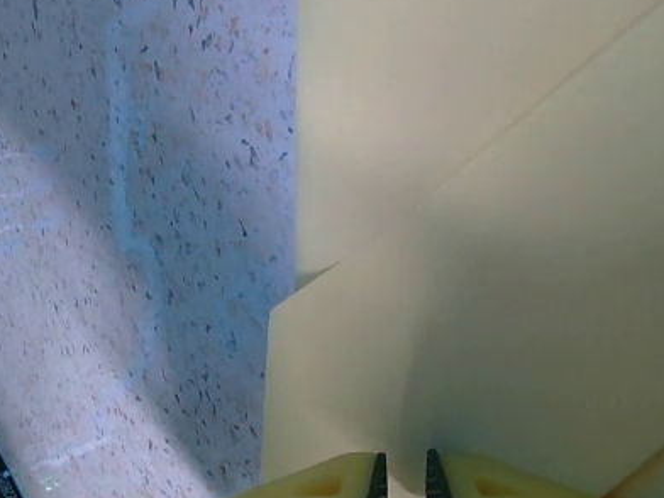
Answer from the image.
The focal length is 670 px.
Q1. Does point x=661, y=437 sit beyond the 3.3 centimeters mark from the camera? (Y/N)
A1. Y.

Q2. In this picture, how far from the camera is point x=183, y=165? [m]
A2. 0.137 meters.

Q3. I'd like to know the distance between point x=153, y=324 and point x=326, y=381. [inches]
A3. 3.0 inches.

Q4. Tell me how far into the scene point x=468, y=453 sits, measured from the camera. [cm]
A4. 8.6 centimeters.

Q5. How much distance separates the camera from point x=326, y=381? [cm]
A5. 11.0 centimeters.

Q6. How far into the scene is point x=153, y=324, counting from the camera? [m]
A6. 0.173 meters.

